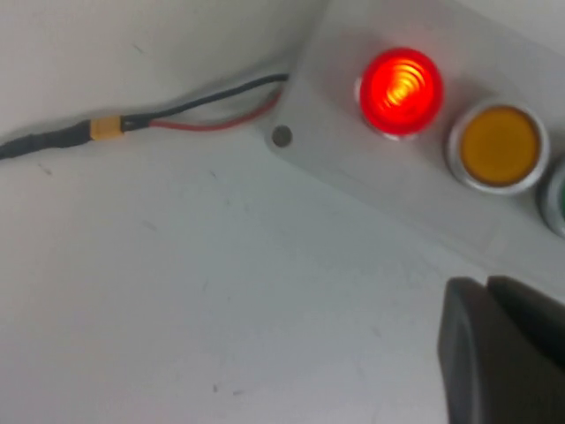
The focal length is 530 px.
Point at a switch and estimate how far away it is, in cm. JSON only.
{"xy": [403, 91], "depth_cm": 17.9}
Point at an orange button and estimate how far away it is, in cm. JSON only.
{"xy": [500, 146], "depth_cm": 18.4}
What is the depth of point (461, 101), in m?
0.191
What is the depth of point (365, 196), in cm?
19.9
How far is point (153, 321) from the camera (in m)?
0.282
